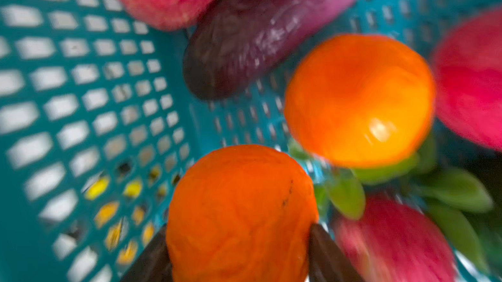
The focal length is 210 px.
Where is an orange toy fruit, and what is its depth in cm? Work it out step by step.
Pixel: (243, 213)
Edges: (167, 226), (310, 226)
Apparent size = 310 - 167 = 143 px
Real size ≈ 5.0 cm
Distance from the camera = focal length × real size / apparent size = 210 × 5.0 / 143 = 7.3 cm
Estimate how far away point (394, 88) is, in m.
0.078
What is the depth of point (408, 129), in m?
0.080
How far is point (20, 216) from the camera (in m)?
0.065
